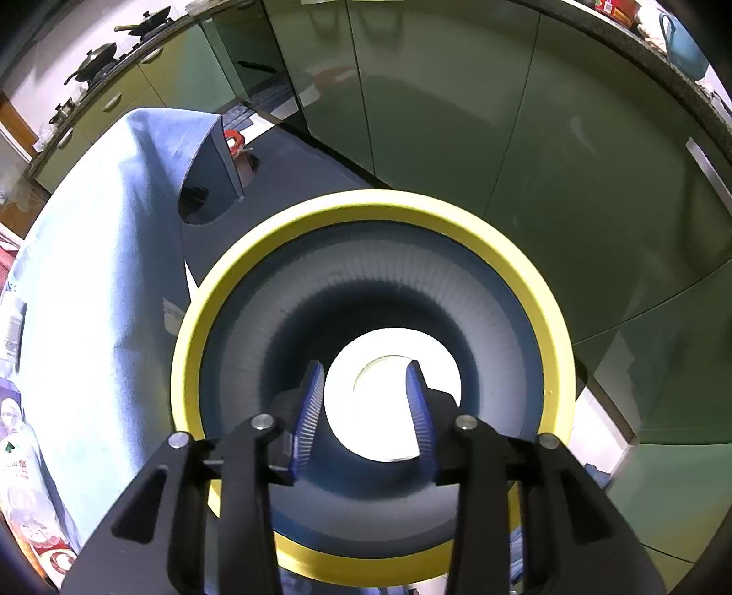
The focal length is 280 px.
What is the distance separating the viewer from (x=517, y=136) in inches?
14.50

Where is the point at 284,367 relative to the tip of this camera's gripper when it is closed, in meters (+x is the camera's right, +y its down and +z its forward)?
(-0.056, 0.011, 0.061)

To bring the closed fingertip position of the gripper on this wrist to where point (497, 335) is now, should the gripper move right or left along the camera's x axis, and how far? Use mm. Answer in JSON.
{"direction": "right", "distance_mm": 84}

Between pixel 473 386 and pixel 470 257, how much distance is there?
0.277 feet

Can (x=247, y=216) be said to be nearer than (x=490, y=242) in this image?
No

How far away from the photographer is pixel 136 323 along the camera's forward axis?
5.09 inches

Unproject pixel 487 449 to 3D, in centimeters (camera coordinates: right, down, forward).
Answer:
(3.3, 4.0, 6.2)

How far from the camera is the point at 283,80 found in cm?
80.7

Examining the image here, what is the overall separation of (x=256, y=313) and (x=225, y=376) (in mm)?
49

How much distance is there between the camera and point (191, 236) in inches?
41.50

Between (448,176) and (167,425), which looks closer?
(167,425)

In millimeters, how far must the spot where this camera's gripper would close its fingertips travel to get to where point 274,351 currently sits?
87

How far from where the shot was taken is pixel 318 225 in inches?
7.09

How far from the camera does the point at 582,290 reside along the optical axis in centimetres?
48.0

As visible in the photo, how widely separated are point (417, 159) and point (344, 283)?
61.6 cm

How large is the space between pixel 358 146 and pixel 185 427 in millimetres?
935

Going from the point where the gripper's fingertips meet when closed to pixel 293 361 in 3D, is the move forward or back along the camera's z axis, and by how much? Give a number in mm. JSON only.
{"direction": "forward", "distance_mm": 65}

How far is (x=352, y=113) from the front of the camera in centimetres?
71.0

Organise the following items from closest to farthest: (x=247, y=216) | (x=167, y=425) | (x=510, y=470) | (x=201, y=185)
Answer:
(x=510, y=470), (x=167, y=425), (x=201, y=185), (x=247, y=216)

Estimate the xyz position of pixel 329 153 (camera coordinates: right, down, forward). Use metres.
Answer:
(-0.143, -0.635, 1.090)

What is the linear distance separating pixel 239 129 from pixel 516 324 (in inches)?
68.46

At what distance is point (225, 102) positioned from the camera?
1315mm

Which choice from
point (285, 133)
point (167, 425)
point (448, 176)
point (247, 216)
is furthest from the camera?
point (285, 133)

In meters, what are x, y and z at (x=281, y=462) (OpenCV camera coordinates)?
(-0.021, 0.042, 0.063)

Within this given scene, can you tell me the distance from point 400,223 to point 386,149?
687 millimetres

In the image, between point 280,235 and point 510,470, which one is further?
point 280,235

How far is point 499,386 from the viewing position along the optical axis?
155 mm
